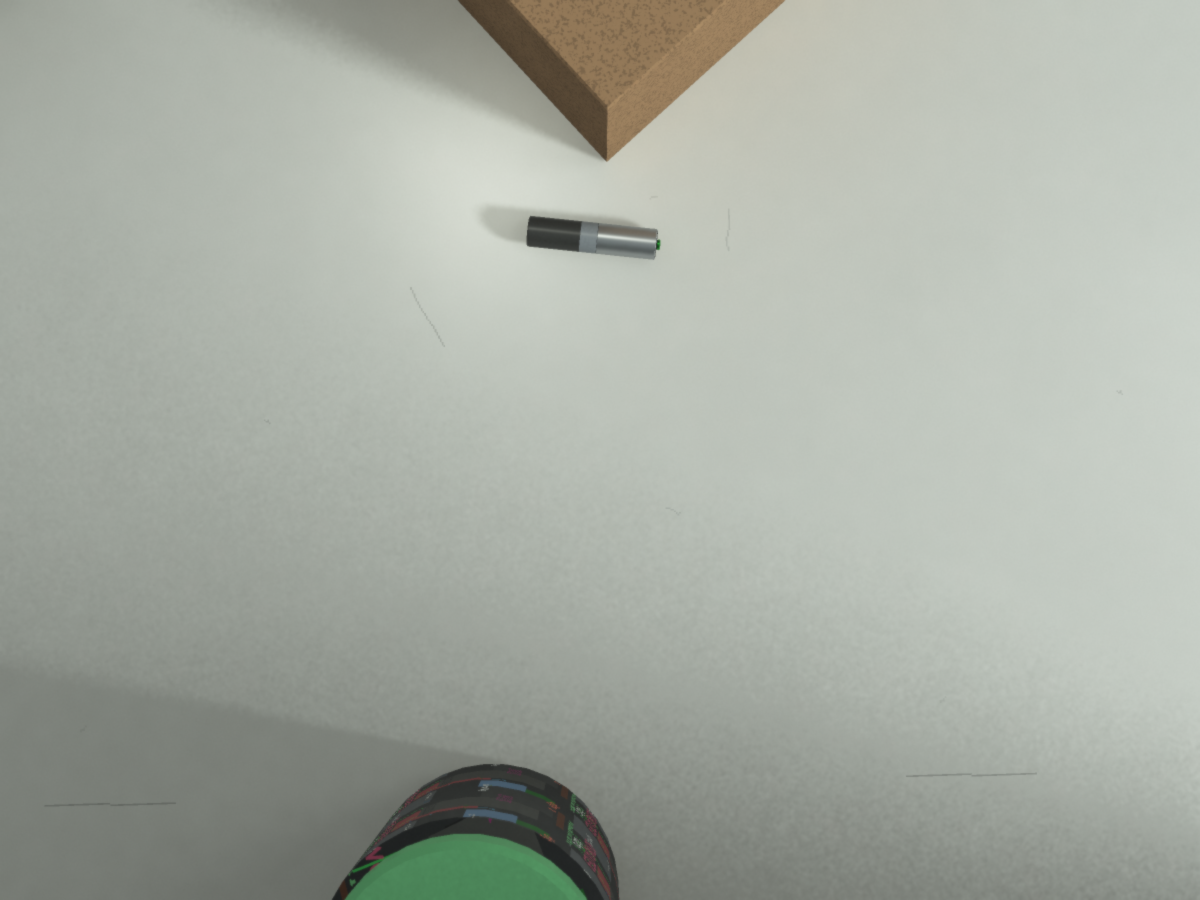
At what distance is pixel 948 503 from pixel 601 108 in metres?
0.182

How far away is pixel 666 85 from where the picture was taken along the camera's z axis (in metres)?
0.593

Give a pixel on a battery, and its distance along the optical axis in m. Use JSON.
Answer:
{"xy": [592, 237], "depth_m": 0.617}

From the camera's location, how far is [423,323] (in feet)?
2.054

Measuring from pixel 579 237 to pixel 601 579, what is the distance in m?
0.116

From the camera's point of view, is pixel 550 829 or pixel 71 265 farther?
pixel 71 265

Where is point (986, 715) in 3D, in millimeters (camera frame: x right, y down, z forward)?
(131, 90, 619)

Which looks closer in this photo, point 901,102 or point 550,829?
point 550,829

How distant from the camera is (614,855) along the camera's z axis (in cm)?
61.7

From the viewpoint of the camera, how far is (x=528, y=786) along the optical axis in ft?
1.879

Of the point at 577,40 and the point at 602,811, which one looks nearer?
the point at 577,40

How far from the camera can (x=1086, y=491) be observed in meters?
0.623

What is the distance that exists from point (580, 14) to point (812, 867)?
29.1 cm

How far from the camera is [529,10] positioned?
1.815 feet

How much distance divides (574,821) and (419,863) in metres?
0.091

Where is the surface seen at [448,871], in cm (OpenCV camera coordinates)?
(-3.9, 10.9, 47.4)

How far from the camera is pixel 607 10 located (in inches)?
21.78

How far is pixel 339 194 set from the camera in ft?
2.061
